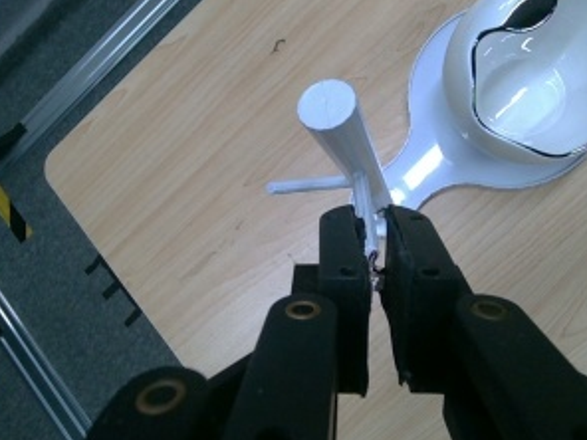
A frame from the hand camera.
Q: I'd like the distance from the camera to the spot at pixel (x=480, y=137). Use cm.
A: Approx. 29.9 centimeters
Q: distance camera the white stand at (x=344, y=129)
Use cm.
A: Approx. 14.2 centimeters
Q: Which is nearest the camera out of the spot at pixel (x=24, y=284) and the spot at pixel (x=570, y=181)?
A: The spot at pixel (x=570, y=181)
Q: Please estimate how far the spot at pixel (x=10, y=248) lies from the white stand at (x=344, y=129). Use cm.
A: Approx. 136.9 centimeters
Q: Say how far the spot at pixel (x=2, y=104) is from the spot at pixel (x=24, y=284). Use cm.
A: Approx. 51.9 centimeters
Q: Which has the larger distance to the camera, the spot at pixel (x=480, y=240) or the spot at pixel (x=10, y=248)?
A: The spot at pixel (x=10, y=248)
Q: How far away from the viewer does the spot at pixel (x=121, y=76) sit? Use cm.
A: Approx. 119.0 centimeters
